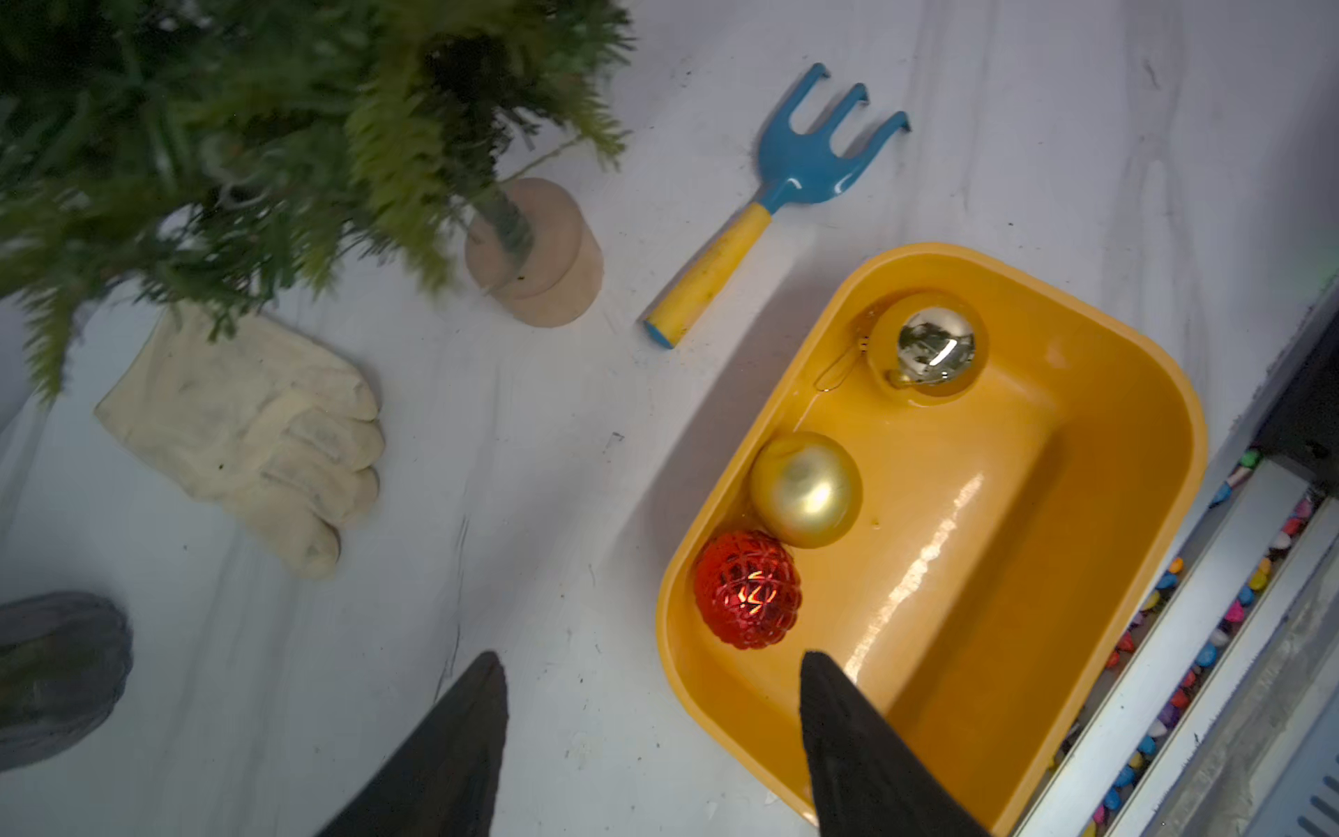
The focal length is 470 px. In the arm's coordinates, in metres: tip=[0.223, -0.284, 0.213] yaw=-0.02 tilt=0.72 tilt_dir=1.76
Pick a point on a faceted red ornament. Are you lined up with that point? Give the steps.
Faceted red ornament: at (746, 588)
Spot straight below the gripper: (714, 590)
Gap right in the picture ≈ 0.015 m
Gap up in the picture ≈ 0.001 m
Picture right, in the arm's axes = (cos(yaw), sin(yaw)) = (cos(-0.02), sin(-0.02)) = (1.000, -0.020)
Picture up, in the arm's axes = (-sin(yaw), cos(yaw)) = (0.020, 1.000)
Move = gap right × picture right + gap up × picture up = 0.015 × (1.000, -0.020) + 0.001 × (0.020, 1.000) = (0.015, 0.001) m
Target = tip + move = (0.223, -0.284) + (0.015, 0.001) = (0.238, -0.283) m
Length of the move = √(0.015² + 0.001²) = 0.015 m
Lined up (within 0.02 m)? 0.015 < 0.02, so yes
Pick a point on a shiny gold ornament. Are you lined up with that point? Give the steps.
Shiny gold ornament: at (806, 492)
Spot straight below the gripper: (714, 590)
Gap right in the picture ≈ 0.047 m
Gap up in the picture ≈ 0.045 m
Picture right, in the arm's axes = (cos(yaw), sin(yaw)) = (cos(-0.02), sin(-0.02)) = (1.000, -0.020)
Picture up, in the arm's axes = (-sin(yaw), cos(yaw)) = (0.020, 1.000)
Move = gap right × picture right + gap up × picture up = 0.047 × (1.000, -0.020) + 0.045 × (0.020, 1.000) = (0.048, 0.044) m
Target = tip + move = (0.223, -0.284) + (0.048, 0.044) = (0.271, -0.240) m
Length of the move = √(0.048² + 0.044²) = 0.065 m
Lined up (within 0.02 m)? 0.065 ≥ 0.02, so no
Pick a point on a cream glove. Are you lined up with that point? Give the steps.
Cream glove: at (248, 413)
Spot straight below the gripper: (714, 590)
Gap right in the picture ≈ -0.346 m
Gap up in the picture ≈ 0.109 m
Picture right, in the arm's axes = (cos(yaw), sin(yaw)) = (cos(-0.02), sin(-0.02)) = (1.000, -0.020)
Picture up, in the arm's axes = (-sin(yaw), cos(yaw)) = (0.020, 1.000)
Move = gap right × picture right + gap up × picture up = -0.346 × (1.000, -0.020) + 0.109 × (0.020, 1.000) = (-0.344, 0.116) m
Target = tip + move = (0.223, -0.284) + (-0.344, 0.116) = (-0.121, -0.168) m
Length of the move = √((-0.344)² + 0.116²) = 0.363 m
Lined up (within 0.02 m)? 0.363 ≥ 0.02, so no
